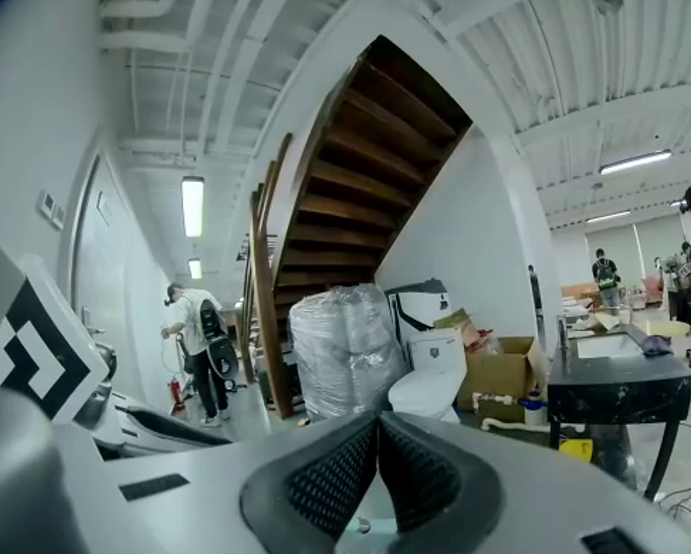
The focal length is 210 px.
- Need the farther of the spot at pixel <434, 199> and the spot at pixel <319, 371> from the camera.
- Between the spot at pixel <319, 371> and the spot at pixel <434, 199>, the one that lies farther from the camera is the spot at pixel <434, 199>.
- How far does the spot at pixel <549, 394> lie from the point of view of this shot?
- The camera is separated from the spot at pixel <549, 394> by 0.49 metres.
- Could you figure out which of the spot at pixel <329, 254> and the spot at pixel <392, 311> is farther away?
- Comparing how far the spot at pixel <329, 254> and the spot at pixel <392, 311> are from the camera, the farther is the spot at pixel <329, 254>.
